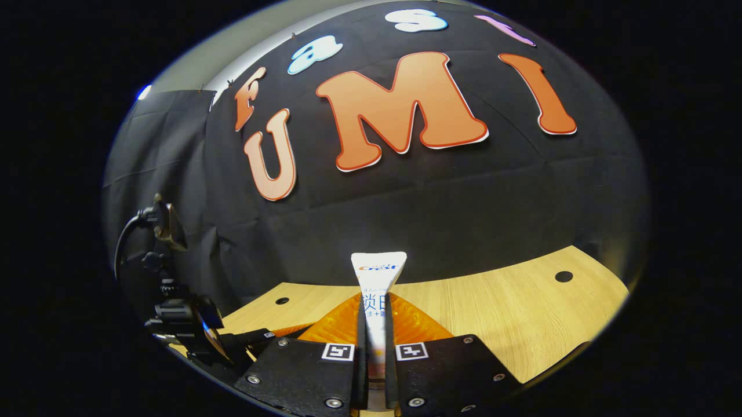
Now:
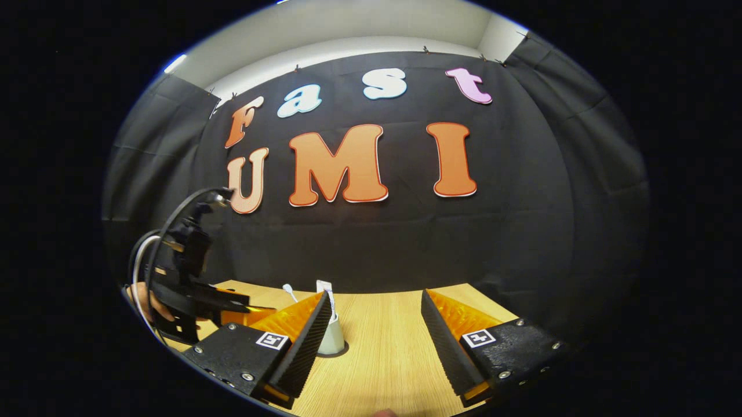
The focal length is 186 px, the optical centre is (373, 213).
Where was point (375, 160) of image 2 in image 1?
[455, 88]
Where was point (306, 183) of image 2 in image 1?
[358, 134]
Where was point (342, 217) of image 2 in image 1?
[424, 174]
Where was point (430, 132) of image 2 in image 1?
[506, 61]
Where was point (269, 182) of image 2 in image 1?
[300, 149]
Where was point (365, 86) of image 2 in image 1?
[394, 23]
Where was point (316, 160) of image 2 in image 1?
[364, 101]
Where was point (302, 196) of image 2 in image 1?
[356, 154]
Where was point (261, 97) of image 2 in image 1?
[261, 68]
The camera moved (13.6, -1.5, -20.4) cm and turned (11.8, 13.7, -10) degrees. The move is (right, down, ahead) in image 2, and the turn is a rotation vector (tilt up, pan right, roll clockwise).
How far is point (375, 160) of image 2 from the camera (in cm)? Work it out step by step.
In image 1: (455, 88)
Lens distortion: too large to triangulate
Depth by eye ≈ 59.2 cm
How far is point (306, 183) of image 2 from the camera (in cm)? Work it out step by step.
In image 1: (358, 134)
Lens distortion: too large to triangulate
Depth by eye ≈ 63.4 cm
